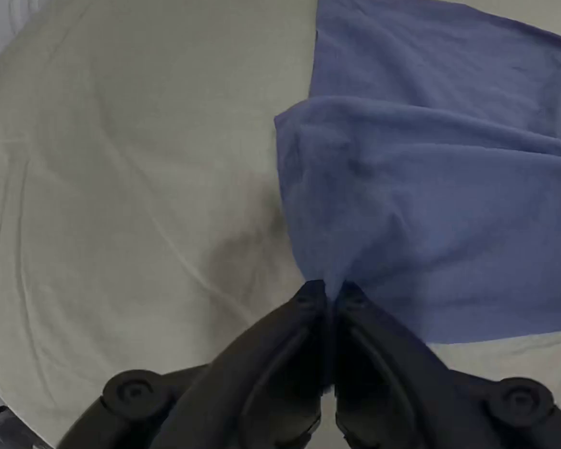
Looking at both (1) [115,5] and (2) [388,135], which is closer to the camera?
(2) [388,135]

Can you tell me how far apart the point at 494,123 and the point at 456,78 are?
0.053 metres

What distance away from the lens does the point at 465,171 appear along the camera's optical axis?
14.1 centimetres

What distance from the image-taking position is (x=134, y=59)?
216mm

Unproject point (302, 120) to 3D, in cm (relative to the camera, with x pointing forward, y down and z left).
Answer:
(16.0, -6.4, -1.2)

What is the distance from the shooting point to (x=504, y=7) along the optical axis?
20.5cm

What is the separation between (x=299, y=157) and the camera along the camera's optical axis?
154 mm

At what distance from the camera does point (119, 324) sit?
0.144 m

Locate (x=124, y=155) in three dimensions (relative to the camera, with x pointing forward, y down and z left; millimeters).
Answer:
(178, -44, 116)

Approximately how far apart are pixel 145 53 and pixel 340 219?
246 millimetres

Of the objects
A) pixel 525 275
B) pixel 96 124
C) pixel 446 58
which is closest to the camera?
pixel 525 275

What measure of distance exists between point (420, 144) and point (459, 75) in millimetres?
91

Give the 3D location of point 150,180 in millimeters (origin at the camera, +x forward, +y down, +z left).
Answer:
(168, -25, 86)

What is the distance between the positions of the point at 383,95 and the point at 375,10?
11.6cm

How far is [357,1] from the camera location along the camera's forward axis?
0.197 metres

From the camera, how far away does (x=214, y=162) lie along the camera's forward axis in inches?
6.52

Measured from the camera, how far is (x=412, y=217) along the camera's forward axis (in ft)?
0.464

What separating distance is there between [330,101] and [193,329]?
15.5cm

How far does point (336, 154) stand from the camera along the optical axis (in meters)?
0.150

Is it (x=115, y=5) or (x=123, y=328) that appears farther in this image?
(x=115, y=5)

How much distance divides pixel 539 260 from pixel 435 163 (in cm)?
10.6

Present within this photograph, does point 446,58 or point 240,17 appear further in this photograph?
point 240,17

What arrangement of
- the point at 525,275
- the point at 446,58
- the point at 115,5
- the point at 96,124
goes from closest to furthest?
the point at 525,275 → the point at 446,58 → the point at 96,124 → the point at 115,5
